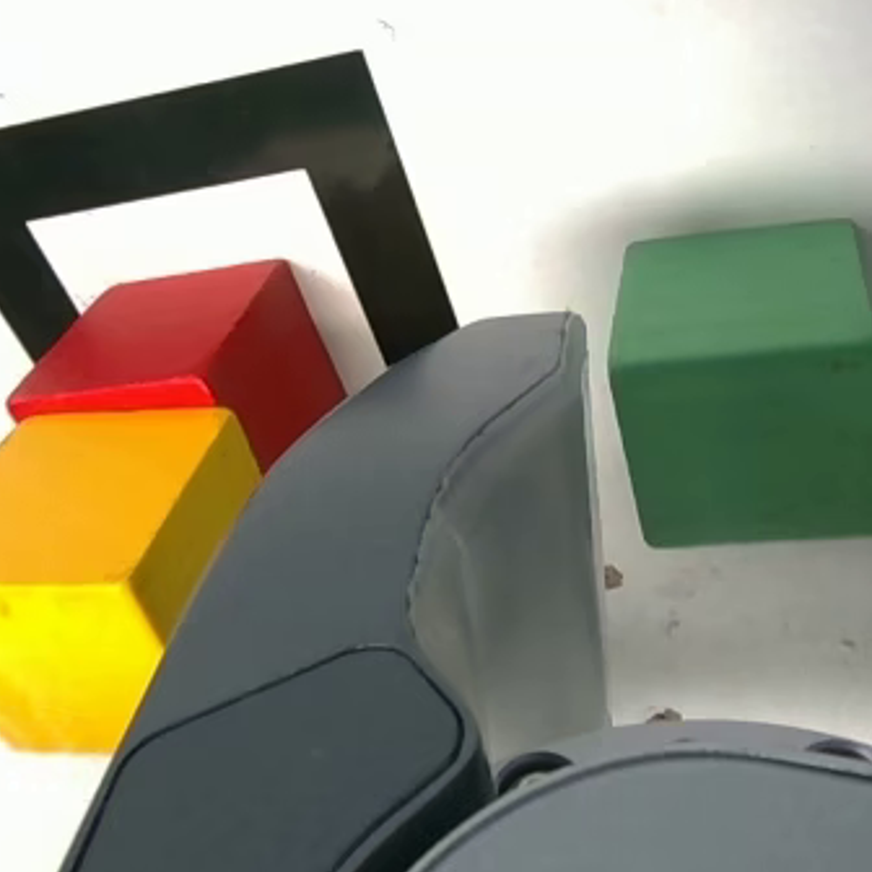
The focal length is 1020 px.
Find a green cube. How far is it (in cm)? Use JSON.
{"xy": [746, 330], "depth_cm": 15.3}
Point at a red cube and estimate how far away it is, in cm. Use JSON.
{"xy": [227, 336], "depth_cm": 17.3}
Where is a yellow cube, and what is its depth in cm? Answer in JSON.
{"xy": [48, 585], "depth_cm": 13.7}
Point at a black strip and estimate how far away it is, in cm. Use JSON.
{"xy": [312, 118], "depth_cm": 17.6}
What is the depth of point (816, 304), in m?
0.15
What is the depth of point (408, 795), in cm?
6.6
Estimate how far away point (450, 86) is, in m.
0.17
